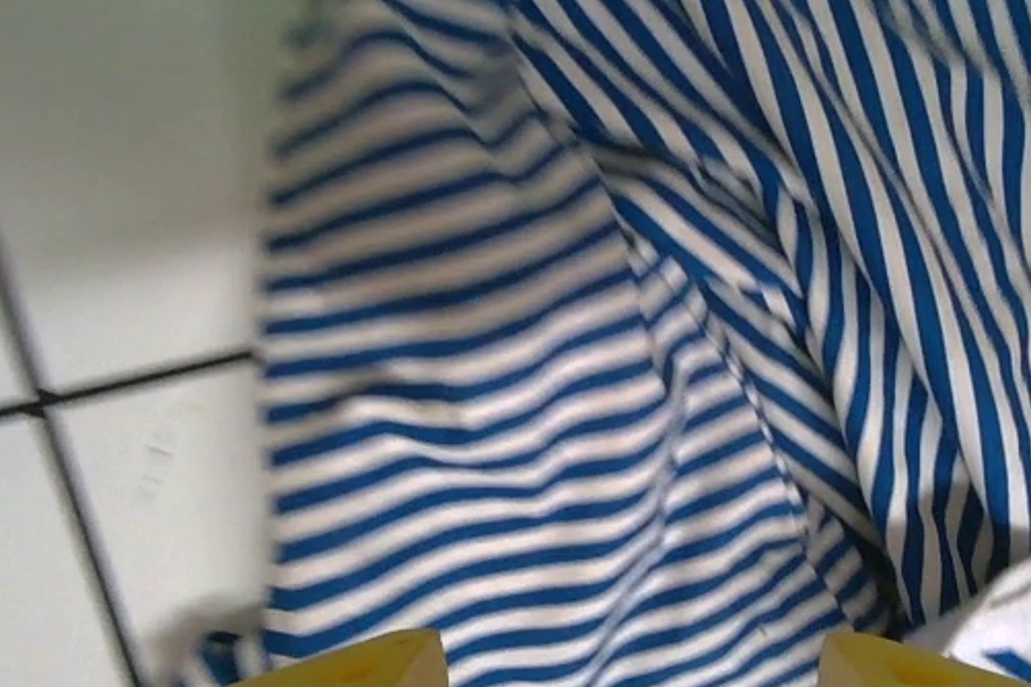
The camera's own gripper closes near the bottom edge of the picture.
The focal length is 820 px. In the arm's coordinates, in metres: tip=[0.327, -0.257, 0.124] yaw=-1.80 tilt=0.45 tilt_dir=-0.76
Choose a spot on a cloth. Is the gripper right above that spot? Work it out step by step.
Cloth: at (735, 268)
Going straight down, the gripper lands at: (524, 490)
Offset right in the image ≈ 0.055 m
Offset up in the image ≈ 0.053 m
Image right, in the arm's axes = (cos(yaw), sin(yaw)) = (cos(-1.80), sin(-1.80)) = (-0.227, -0.974)
Image up, in the arm's axes = (-sin(yaw), cos(yaw)) = (0.974, -0.227)
Move = offset right × image right + offset up × image up = 0.055 × (-0.227, -0.974) + 0.053 × (0.974, -0.227) = (0.039, -0.066) m
Goal = tip + move = (0.327, -0.257) + (0.039, -0.066) = (0.366, -0.323) m
Length of the move = √(0.039² + (-0.066)²) = 0.077 m
Lined up (within 0.02 m)? 0.077 ≥ 0.02, so no
